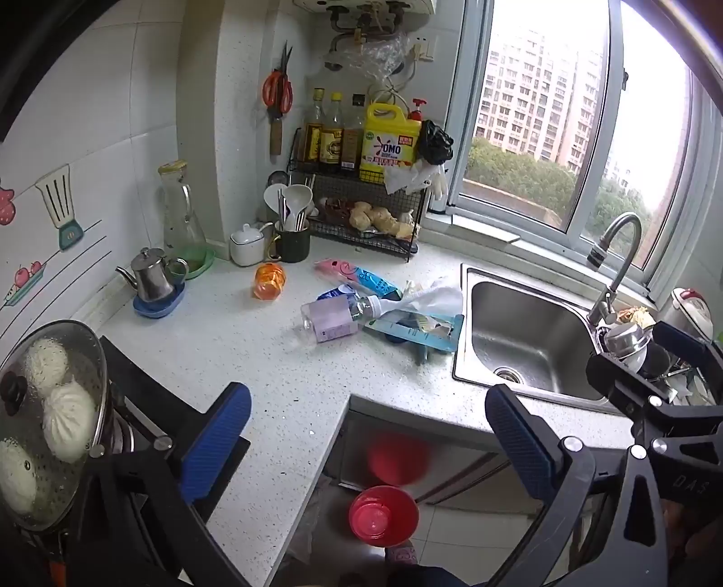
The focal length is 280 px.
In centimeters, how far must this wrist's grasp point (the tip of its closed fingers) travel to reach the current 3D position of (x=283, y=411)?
28.4

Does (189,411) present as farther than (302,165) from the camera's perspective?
No

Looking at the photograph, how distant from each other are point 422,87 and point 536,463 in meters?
0.755

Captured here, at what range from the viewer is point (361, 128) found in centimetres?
59.4

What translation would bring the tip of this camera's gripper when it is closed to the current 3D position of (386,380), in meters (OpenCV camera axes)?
(0.034, 0.086, 0.295)

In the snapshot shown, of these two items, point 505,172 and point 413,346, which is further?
point 505,172

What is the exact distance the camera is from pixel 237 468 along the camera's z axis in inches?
11.11

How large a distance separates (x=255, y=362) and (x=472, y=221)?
0.698 m

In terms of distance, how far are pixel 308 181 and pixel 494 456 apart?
0.738 meters

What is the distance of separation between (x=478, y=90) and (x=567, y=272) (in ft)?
1.969

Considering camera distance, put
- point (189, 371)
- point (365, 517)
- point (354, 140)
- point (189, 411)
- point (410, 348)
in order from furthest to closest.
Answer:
point (365, 517) > point (354, 140) > point (410, 348) > point (189, 371) > point (189, 411)

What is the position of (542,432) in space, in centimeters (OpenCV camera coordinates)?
(6.0, 4.4, 7.3)

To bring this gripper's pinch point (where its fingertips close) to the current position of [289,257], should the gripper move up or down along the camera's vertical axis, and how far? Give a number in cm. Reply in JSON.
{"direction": "up", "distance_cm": 14.4}

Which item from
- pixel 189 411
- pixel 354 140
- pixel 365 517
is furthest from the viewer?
pixel 365 517

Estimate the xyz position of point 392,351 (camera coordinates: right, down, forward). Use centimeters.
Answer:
(4.6, 8.3, 47.2)

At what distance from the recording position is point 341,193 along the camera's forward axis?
733 millimetres

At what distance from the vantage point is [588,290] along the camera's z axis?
0.685 meters

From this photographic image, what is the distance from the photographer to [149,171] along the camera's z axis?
428 millimetres

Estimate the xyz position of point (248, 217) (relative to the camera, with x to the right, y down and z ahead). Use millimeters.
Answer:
(-300, -223, 651)

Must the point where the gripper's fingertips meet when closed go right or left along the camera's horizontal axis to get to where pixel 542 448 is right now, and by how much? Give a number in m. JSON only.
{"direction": "right", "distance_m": 0.057}

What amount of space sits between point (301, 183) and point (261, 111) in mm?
234

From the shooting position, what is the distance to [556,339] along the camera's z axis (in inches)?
26.96

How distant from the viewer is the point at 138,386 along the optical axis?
323mm

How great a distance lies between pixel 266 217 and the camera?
71.1 cm

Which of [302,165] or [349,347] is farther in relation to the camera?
[302,165]

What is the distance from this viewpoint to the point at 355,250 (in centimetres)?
71.7

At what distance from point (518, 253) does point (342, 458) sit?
0.756 metres
